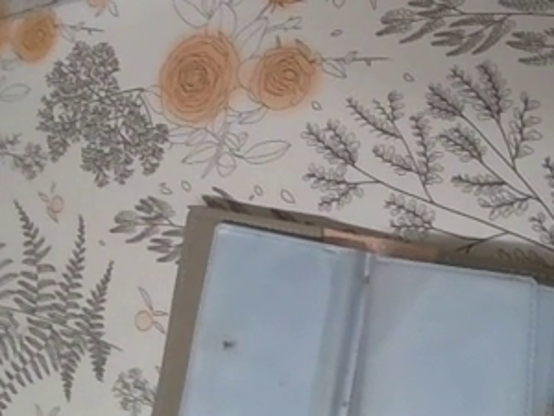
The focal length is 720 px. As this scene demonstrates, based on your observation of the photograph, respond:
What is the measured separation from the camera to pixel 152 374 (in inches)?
11.84

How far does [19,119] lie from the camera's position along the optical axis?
1.162 feet

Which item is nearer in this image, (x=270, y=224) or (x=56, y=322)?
(x=270, y=224)

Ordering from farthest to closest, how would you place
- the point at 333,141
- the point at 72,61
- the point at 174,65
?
the point at 72,61 → the point at 174,65 → the point at 333,141

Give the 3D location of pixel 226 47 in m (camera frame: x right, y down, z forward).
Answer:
(-0.022, -0.069, 0.302)

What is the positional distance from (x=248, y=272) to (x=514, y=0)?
13.7 cm

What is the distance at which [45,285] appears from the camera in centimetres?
33.3

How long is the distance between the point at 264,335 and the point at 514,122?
0.12 meters

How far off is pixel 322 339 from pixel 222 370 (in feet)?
0.14

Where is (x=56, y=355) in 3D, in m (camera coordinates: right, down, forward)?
(-0.097, 0.064, 0.325)

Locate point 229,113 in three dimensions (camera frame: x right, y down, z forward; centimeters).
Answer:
(-2.0, -3.9, 29.8)

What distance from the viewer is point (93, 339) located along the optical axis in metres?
0.32

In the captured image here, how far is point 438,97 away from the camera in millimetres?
258

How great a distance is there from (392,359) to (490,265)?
0.147 ft

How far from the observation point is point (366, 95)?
0.888 feet

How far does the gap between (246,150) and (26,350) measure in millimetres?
139

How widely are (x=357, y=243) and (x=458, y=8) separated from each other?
9.3cm

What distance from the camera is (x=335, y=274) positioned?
25.9 centimetres

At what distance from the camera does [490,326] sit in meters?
0.23

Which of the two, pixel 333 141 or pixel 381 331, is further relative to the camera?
pixel 333 141

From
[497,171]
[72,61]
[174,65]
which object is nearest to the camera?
[497,171]

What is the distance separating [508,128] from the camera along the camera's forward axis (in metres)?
0.25

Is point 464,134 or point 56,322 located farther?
point 56,322
